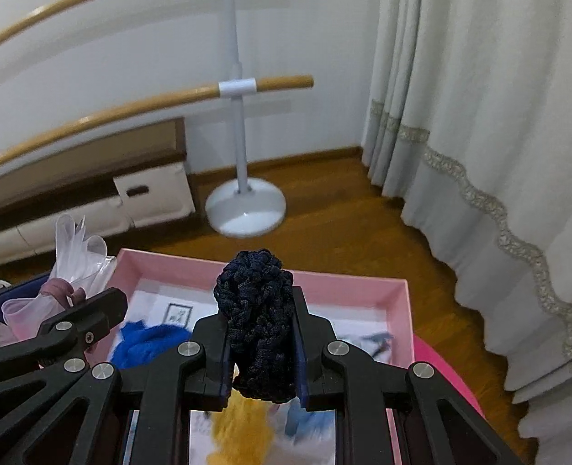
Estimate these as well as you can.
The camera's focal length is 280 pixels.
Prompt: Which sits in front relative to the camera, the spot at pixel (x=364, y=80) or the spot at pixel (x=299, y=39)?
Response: the spot at pixel (x=299, y=39)

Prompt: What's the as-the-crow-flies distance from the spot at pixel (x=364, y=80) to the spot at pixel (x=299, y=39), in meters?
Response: 0.39m

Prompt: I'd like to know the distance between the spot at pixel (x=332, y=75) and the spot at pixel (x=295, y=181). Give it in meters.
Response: 0.56m

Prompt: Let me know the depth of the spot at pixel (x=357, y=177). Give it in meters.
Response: 1.45m

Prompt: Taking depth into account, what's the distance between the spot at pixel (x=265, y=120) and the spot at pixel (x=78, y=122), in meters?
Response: 0.83m

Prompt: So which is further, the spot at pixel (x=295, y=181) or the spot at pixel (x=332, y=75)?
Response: the spot at pixel (x=295, y=181)

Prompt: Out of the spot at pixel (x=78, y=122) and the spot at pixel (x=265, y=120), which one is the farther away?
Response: the spot at pixel (x=265, y=120)

